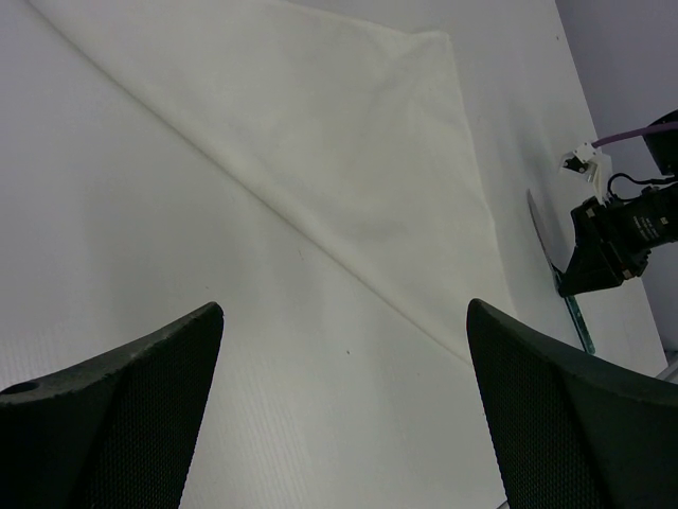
> In this picture, how far from the camera is the point at (233,89) in mm?
361
> Let me know whether the point at (572,345) is farther from the camera than 300 mm.
yes
> Which would the camera see as farther away: the point at (660,200) or the point at (199,319)?
point at (660,200)
> what is distance of the point at (70,325) to the camera
In mm, please.
272
> I'm wondering how far the point at (199,319) is from the point at (572,345). In mm, please.
544
> Please report the distance between the lens and the point at (171,246). In mm, please.
312
